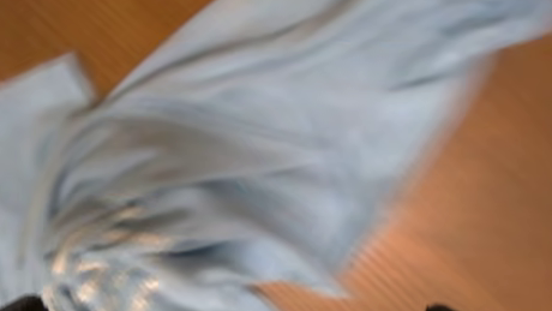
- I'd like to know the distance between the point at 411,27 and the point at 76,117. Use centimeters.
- It's about 24.1 centimeters.
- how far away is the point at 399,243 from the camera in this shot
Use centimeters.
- Approximately 30.3 centimeters.
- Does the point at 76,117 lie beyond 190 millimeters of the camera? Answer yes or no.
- yes
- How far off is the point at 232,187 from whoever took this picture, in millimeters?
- Around 268 millimeters.
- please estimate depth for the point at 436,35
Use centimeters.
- It's 29.1 centimeters away.
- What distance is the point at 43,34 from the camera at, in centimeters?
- It's 25.8 centimeters away.
